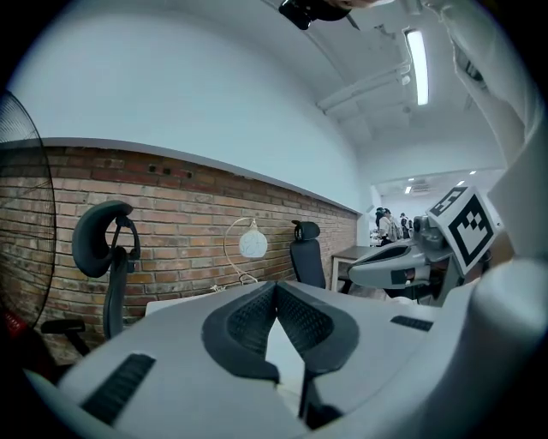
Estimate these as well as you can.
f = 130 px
1. What depth does the camera see the point at (275,242) at?
Roughly 96.1 centimeters.
2. What depth does the camera see the point at (253,186) at?
Roughly 84.9 centimeters.
3. What depth does the camera see the point at (181,153) at?
Roughly 46.7 centimeters.
